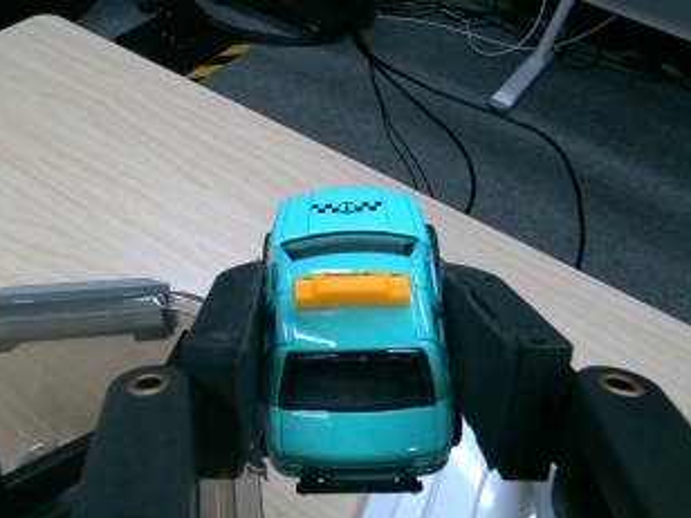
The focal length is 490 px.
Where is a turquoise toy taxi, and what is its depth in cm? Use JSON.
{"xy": [353, 337], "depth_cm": 8.7}
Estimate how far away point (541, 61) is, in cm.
169.6
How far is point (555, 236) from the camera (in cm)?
128.6
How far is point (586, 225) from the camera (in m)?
1.320
